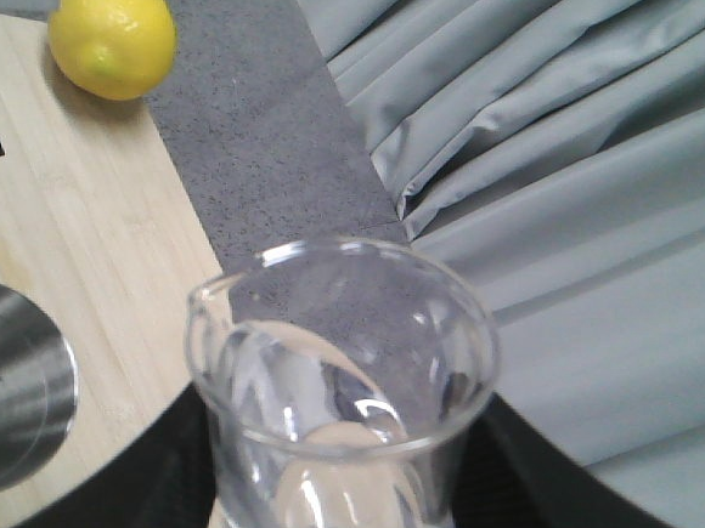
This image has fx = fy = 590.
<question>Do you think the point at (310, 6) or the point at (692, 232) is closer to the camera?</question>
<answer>the point at (692, 232)</answer>
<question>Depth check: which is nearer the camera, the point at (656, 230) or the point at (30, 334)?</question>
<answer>the point at (30, 334)</answer>
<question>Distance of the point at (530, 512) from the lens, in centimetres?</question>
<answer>7.6 centimeters</answer>
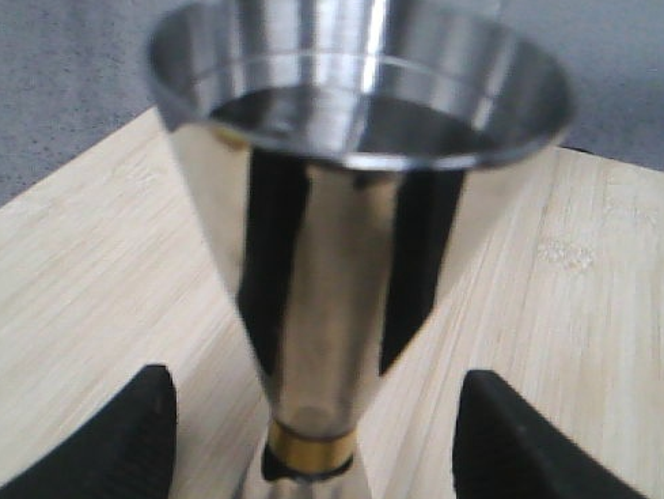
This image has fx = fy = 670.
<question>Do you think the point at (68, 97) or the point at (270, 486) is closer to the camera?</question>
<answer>the point at (270, 486)</answer>
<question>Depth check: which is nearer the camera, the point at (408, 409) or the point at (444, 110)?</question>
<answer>the point at (444, 110)</answer>
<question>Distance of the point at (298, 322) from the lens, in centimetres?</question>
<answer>8.0 centimeters</answer>
